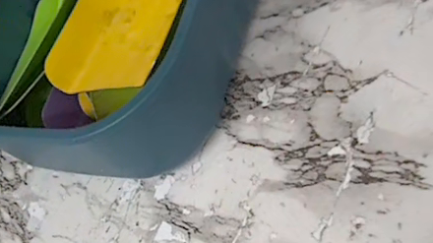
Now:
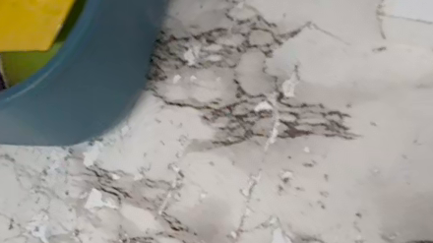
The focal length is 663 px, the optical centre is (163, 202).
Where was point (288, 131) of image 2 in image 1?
[362, 177]
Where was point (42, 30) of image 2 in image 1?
[134, 68]
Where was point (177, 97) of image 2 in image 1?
[250, 137]
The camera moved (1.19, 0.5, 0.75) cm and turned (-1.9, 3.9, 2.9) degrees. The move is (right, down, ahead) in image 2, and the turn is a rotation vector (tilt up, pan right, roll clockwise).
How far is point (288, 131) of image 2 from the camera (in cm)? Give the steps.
Match in image 1: (362, 177)
Lens distortion: small, but non-square pixels can throw off triangulation
Depth ≈ 28.0 cm
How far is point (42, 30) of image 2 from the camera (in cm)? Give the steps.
Match in image 1: (134, 68)
Lens distortion: small, but non-square pixels can throw off triangulation
Depth ≈ 28.7 cm
